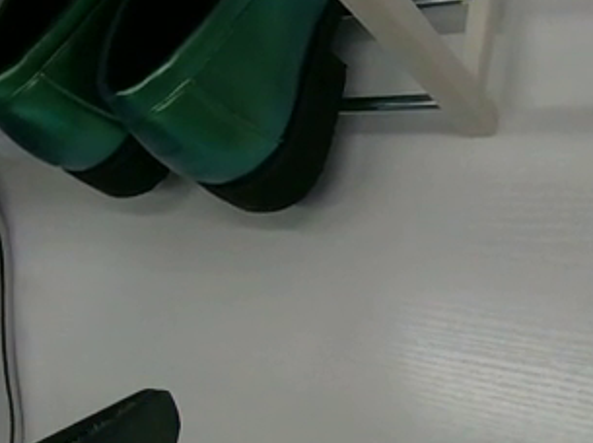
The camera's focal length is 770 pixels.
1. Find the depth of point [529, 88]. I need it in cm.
38.6 cm
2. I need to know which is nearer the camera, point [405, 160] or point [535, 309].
Point [535, 309]
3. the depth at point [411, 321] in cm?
38.3 cm
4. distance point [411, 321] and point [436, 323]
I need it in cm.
1.4 cm
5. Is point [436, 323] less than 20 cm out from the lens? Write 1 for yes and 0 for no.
0
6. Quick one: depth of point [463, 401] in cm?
35.3 cm
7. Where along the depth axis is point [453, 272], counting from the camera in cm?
37.8 cm
